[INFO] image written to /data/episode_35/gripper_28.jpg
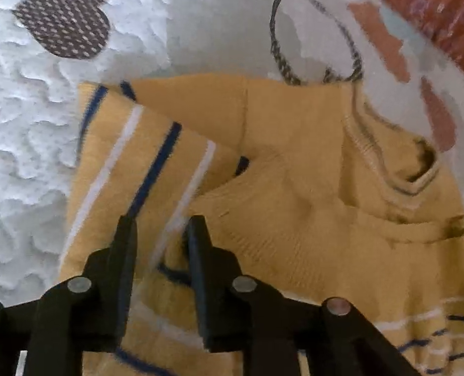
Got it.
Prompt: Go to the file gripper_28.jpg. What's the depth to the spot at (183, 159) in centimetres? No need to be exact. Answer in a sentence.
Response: The distance from the camera to the spot at (183, 159) is 15 cm.

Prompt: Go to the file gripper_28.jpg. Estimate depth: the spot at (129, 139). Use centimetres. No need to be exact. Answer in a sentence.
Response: The camera is separated from the spot at (129, 139) by 14 cm.

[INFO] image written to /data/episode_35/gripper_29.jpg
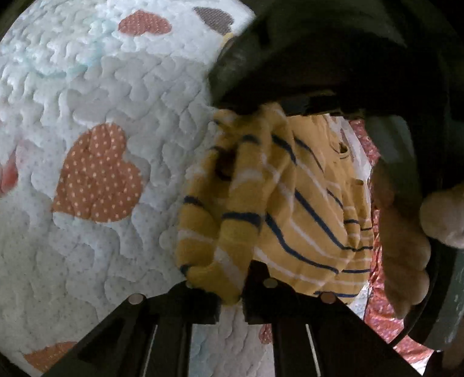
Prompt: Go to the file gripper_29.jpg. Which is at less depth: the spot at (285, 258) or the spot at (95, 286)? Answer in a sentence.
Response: Of the two, the spot at (285, 258) and the spot at (95, 286), the one nearest the camera is the spot at (95, 286).

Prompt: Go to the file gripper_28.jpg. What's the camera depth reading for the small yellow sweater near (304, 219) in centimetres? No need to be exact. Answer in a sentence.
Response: Along the camera's viewing axis, the small yellow sweater near (304, 219) is 16 cm out.

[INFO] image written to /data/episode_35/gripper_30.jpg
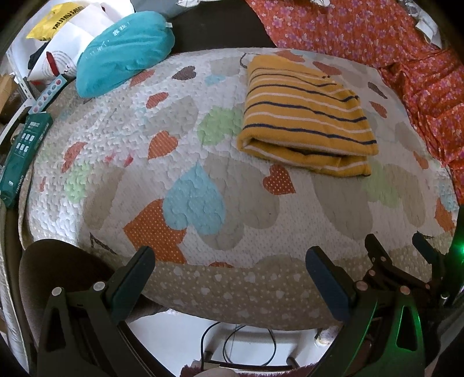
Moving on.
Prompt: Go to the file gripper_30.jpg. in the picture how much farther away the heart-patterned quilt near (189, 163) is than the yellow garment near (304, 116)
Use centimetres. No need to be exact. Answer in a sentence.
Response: The front-to-back separation from the yellow garment near (304, 116) back to the heart-patterned quilt near (189, 163) is 4 cm.

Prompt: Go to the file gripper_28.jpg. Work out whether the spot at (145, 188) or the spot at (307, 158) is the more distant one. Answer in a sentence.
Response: Between the spot at (145, 188) and the spot at (307, 158), the one lying at greater depth is the spot at (307, 158).

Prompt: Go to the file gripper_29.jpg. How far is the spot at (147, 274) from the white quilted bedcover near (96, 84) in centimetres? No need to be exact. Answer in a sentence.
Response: In the real scene, the spot at (147, 274) and the white quilted bedcover near (96, 84) are separated by 13 cm, point to point.

